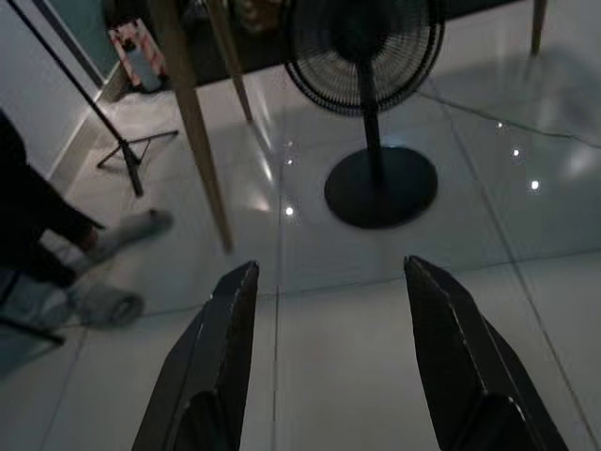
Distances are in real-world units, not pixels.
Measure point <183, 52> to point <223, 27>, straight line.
16.5 in.

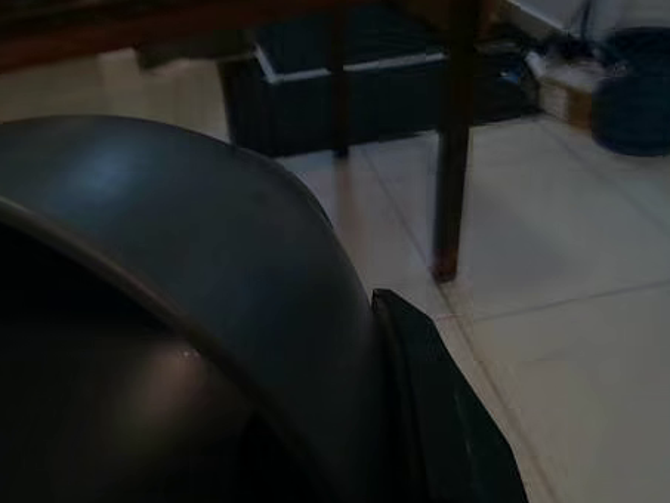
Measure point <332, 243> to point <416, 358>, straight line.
0.7 in.

